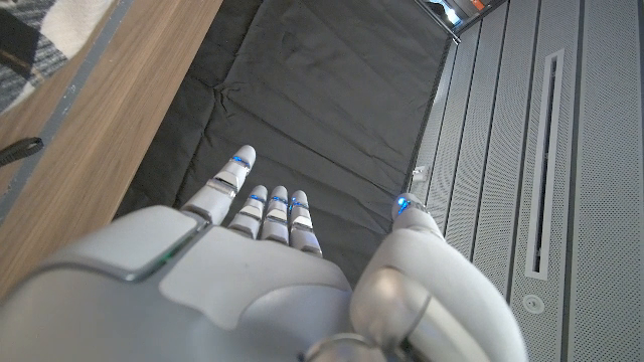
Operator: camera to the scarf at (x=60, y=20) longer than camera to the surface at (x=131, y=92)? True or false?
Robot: false
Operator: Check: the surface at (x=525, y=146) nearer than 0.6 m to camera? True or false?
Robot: false
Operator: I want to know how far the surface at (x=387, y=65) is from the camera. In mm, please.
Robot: Roughly 907 mm from the viewpoint.
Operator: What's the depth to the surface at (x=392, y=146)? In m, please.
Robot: The surface at (x=392, y=146) sits about 0.911 m away.
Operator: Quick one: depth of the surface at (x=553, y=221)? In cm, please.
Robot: That's 104.3 cm.
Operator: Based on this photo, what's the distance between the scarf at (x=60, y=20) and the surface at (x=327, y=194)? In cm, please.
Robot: Somewhere around 66.3 cm.
